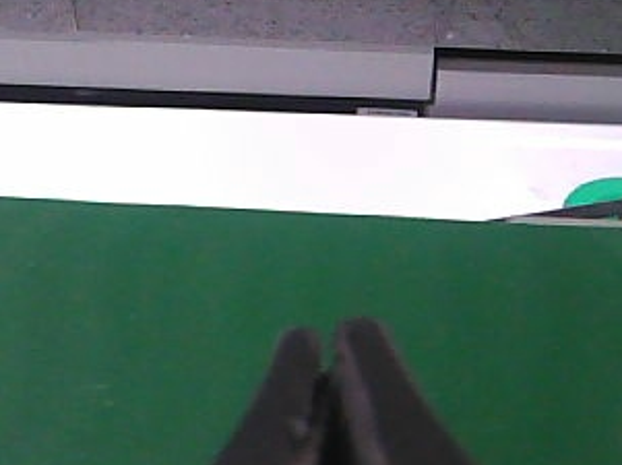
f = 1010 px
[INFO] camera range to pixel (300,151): 24.2 in.
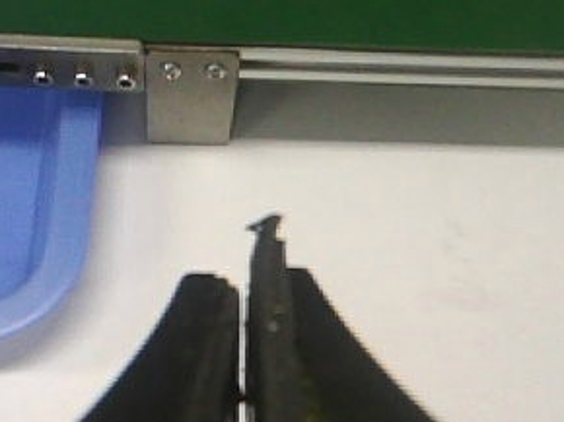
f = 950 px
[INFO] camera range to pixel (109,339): 13.7 in.
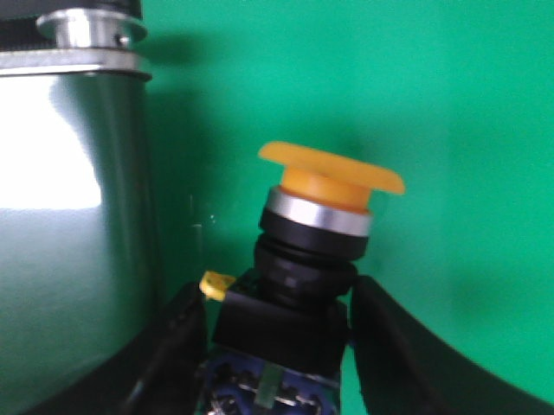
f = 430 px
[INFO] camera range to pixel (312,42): 7.2 in.
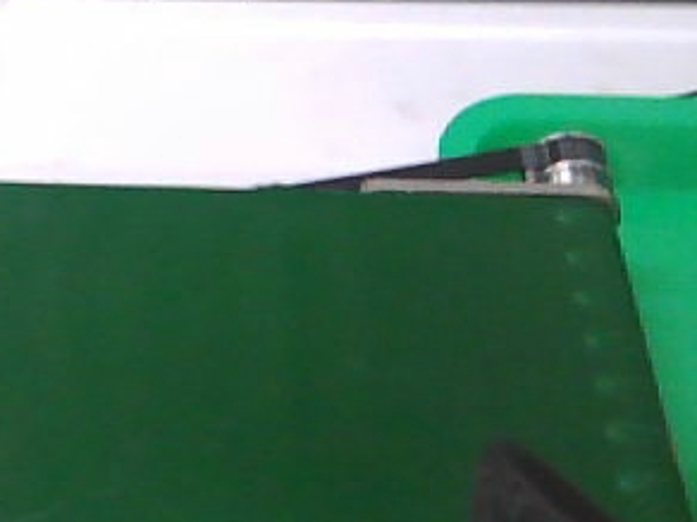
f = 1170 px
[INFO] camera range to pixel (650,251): 17.8 in.
